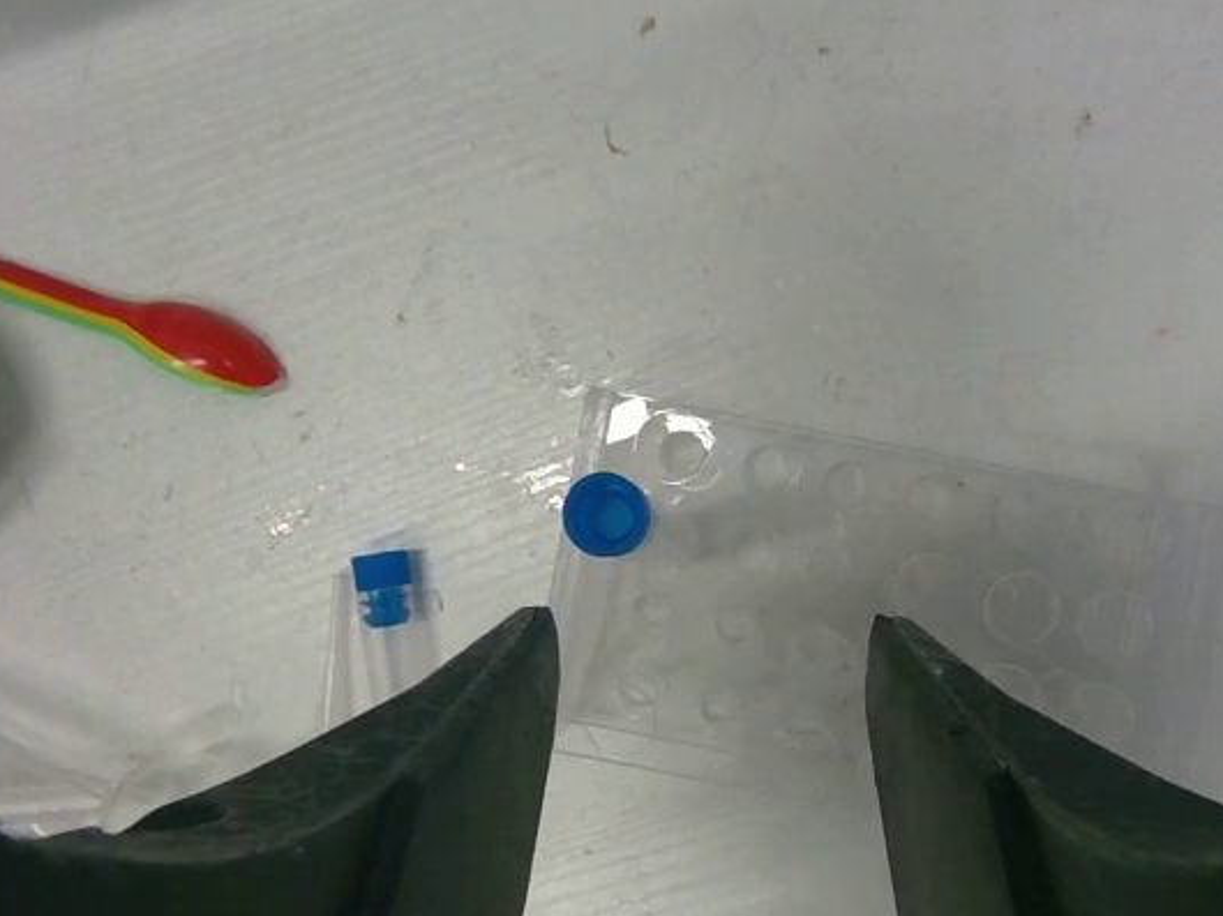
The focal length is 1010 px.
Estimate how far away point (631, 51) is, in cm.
23.7
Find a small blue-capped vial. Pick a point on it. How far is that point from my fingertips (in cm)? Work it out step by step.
Where the fingertips would meet: pixel (708, 631), depth: about 14.9 cm
Small blue-capped vial: pixel (603, 515), depth: about 15.3 cm
Forward = object depth - fingertip depth = 15.3 - 14.9 = 0.4 cm
Right of the fingertips: about -1.6 cm
Down from the fingertips: about -1.7 cm
Straight-line distance = sqrt(forward^2 + right^2 + down^2) = sqrt(0.4^2 + (-1.6)^2 + (-1.7)^2) = 2.4 cm
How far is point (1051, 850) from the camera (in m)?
0.07
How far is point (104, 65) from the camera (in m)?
0.24
